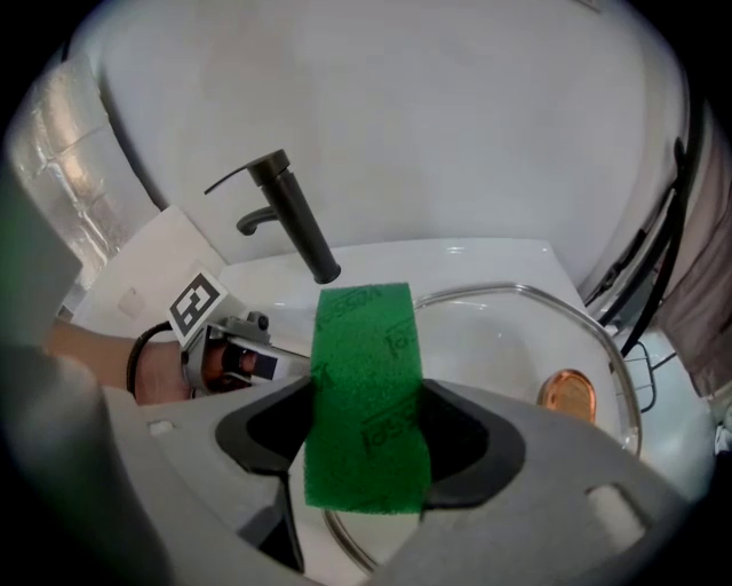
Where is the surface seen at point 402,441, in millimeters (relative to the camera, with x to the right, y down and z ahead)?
(21, 90, 85)

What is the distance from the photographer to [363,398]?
3.76 inches

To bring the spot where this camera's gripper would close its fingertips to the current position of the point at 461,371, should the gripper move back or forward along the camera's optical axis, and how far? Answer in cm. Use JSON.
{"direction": "forward", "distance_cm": 4.7}

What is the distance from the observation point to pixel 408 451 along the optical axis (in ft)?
0.267

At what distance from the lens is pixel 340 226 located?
0.272 metres

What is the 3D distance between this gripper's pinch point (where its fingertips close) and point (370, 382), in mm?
12

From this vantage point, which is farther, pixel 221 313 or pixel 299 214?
pixel 299 214

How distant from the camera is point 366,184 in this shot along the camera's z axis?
0.216m

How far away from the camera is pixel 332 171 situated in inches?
8.26

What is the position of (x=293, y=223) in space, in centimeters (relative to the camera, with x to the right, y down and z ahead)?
(-8.6, -8.0, 18.4)

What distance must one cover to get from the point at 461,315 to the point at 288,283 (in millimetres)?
264

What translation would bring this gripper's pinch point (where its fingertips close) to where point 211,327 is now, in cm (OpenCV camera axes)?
(-12.2, -2.4, 0.6)

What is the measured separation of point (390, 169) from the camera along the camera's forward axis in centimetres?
19.5

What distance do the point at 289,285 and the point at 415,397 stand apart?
0.838 ft

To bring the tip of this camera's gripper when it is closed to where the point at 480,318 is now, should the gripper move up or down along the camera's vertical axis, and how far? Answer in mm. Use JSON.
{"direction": "up", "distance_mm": 25}

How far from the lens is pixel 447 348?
0.549 feet

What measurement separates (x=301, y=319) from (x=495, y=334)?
0.247 metres

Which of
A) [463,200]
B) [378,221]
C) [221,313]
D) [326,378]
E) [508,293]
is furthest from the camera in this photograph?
[378,221]

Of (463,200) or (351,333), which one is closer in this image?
(351,333)

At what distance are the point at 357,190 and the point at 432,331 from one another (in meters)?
0.211

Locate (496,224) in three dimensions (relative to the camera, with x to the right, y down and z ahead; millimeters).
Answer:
(185, -97, 204)

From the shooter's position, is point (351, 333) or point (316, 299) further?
point (316, 299)

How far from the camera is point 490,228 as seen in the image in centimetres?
21.1

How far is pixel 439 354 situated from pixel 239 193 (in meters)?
0.419

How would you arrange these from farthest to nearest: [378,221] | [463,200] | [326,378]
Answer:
[378,221]
[463,200]
[326,378]

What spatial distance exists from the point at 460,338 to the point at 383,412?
0.119 meters

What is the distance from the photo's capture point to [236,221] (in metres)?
0.311
